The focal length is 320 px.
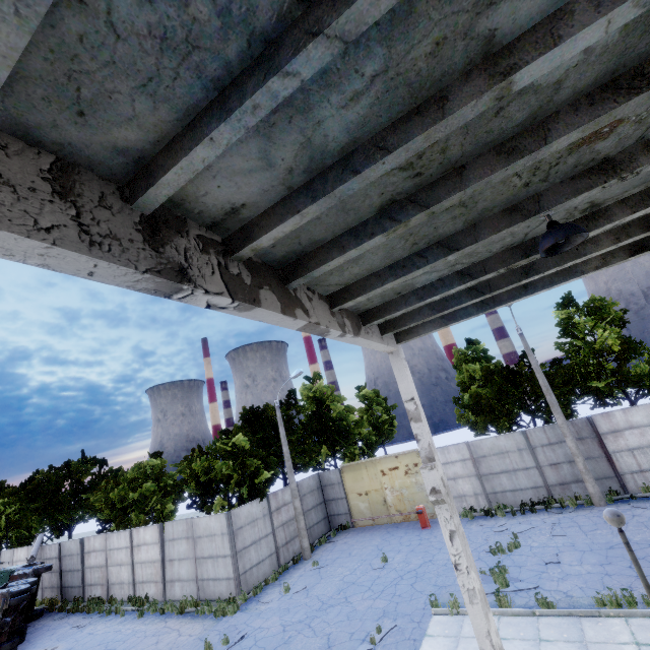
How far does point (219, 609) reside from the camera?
14.3m

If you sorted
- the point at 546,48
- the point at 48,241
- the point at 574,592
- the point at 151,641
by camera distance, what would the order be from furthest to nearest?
the point at 151,641 → the point at 574,592 → the point at 546,48 → the point at 48,241

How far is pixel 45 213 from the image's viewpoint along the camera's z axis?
2.16 metres

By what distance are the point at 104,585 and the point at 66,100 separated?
91.8 feet

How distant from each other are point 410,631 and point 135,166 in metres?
13.4

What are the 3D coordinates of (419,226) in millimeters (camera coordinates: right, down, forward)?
(1285, -1326, 4398)

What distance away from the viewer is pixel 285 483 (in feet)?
77.5

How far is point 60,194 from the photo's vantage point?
7.55 feet

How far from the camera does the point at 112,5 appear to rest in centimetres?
177

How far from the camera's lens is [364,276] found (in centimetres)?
533

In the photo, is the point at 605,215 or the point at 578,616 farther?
the point at 578,616

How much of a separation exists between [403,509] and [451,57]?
22.5m

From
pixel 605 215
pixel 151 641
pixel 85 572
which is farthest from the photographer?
pixel 85 572

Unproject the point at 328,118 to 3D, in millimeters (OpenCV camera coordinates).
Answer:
(30, -1738, 2732)

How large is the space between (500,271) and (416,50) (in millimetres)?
4072

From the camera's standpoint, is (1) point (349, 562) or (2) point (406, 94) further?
(1) point (349, 562)

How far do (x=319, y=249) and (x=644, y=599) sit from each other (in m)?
12.3

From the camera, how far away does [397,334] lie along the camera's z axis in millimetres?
8305

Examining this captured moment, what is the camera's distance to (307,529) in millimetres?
20359

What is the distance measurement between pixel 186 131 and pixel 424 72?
6.28 ft

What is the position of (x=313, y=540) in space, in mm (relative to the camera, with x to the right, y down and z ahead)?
(-737, 13624, 20516)

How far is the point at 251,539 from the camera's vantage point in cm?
1675

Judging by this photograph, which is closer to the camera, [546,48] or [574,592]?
[546,48]
